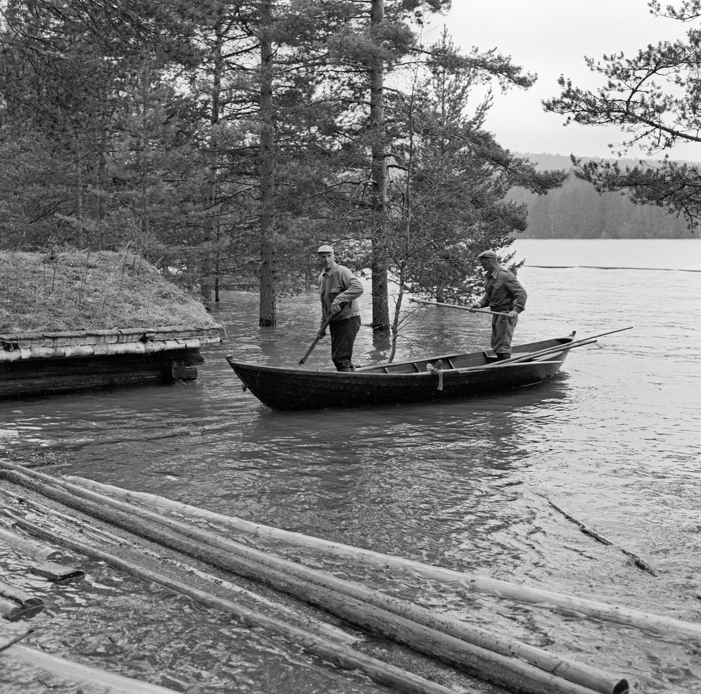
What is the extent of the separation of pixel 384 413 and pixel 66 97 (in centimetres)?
720

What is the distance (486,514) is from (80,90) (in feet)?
31.5

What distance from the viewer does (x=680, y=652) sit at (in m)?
4.15

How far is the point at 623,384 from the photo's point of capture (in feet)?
45.9

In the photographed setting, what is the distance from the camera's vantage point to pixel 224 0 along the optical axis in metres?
18.8

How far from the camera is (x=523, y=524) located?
644cm

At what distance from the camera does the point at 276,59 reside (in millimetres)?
21531

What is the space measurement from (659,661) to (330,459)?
16.3 feet

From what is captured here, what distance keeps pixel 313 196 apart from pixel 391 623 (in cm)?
1826

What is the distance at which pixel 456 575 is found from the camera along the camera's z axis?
4.75 metres

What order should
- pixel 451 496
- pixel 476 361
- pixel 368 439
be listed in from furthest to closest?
pixel 476 361 > pixel 368 439 > pixel 451 496

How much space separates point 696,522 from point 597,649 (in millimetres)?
2886

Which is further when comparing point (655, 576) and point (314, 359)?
point (314, 359)

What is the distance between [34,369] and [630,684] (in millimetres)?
10074

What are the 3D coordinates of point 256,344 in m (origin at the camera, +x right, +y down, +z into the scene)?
(-2.50, -0.06, 19.61)

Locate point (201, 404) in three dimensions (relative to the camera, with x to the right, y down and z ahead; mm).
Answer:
(-2344, 903, 11672)

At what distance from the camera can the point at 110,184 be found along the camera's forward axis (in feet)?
90.2

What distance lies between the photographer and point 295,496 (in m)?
7.15

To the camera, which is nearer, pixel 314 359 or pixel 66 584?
pixel 66 584

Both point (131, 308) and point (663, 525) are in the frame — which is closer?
point (663, 525)

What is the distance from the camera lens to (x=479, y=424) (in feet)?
34.9

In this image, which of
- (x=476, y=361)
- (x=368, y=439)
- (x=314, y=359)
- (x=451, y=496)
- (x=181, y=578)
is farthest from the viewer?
(x=314, y=359)

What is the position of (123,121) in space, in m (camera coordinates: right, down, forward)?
(-7.01, -6.98, 22.86)
